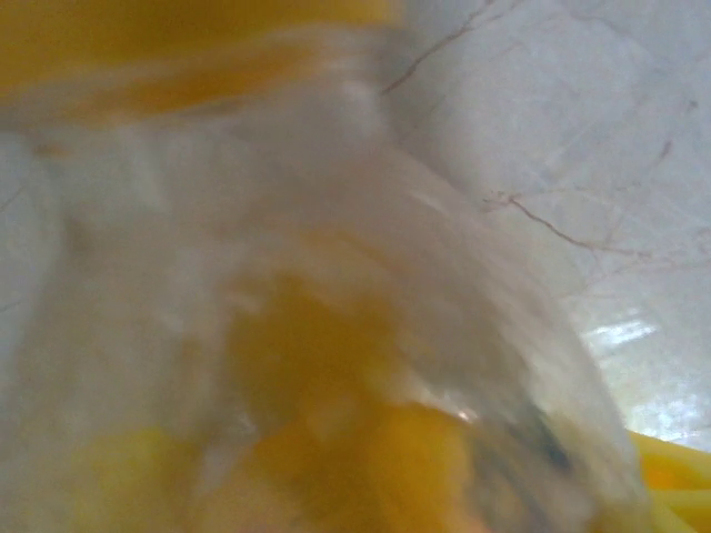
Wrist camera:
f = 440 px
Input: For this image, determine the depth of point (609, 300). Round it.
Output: about 8 cm
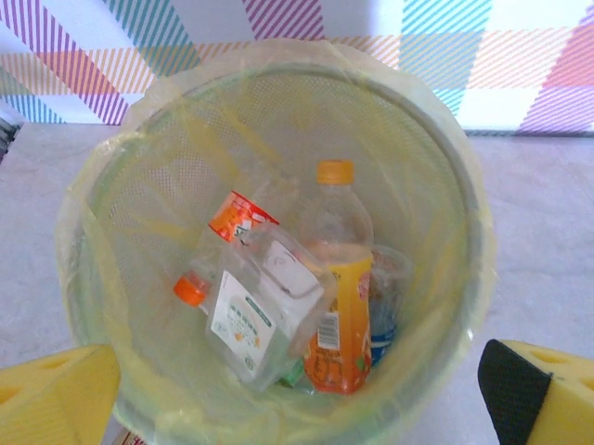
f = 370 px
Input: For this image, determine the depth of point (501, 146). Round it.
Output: about 51 cm
